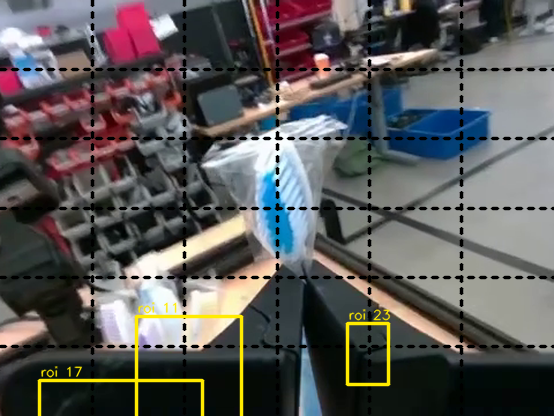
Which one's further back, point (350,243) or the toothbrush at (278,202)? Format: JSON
{"estimate": "point (350,243)"}
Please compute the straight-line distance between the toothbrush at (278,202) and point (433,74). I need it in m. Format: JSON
{"estimate_m": 6.2}
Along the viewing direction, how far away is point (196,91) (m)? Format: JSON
{"estimate_m": 2.0}
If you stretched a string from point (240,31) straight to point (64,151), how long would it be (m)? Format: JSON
{"estimate_m": 3.5}
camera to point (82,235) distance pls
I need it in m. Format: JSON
{"estimate_m": 1.9}
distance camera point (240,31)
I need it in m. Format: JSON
{"estimate_m": 4.8}
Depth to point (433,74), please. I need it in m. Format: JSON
{"estimate_m": 5.5}
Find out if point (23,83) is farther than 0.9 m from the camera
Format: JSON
{"estimate": true}
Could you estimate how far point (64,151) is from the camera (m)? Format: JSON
{"estimate_m": 1.9}
